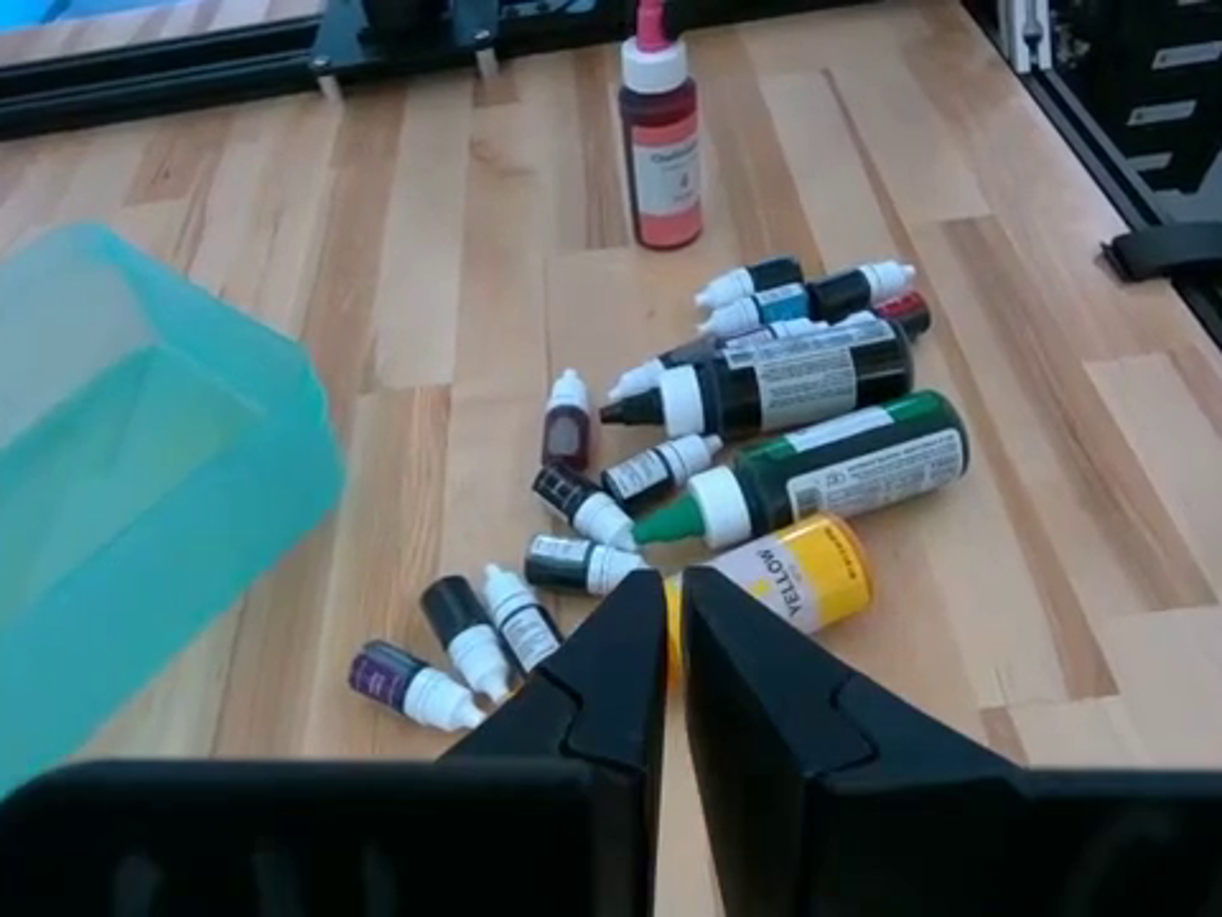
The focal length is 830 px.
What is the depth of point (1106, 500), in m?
0.297
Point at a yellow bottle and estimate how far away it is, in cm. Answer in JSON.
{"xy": [795, 569], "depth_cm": 25.9}
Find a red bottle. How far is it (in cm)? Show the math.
Location: (660, 90)
Edge pixels: (625, 126), (696, 122)
Size in the image = sqrt((696 - 625)^2 + (126 - 122)^2) = 71 px
Actual size: about 3.2 cm
Depth = focal length * actual size / size in the image = 830 * 3.2 / 71 = 37.4 cm
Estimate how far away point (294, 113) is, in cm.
54.1
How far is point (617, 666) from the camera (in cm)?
7.6
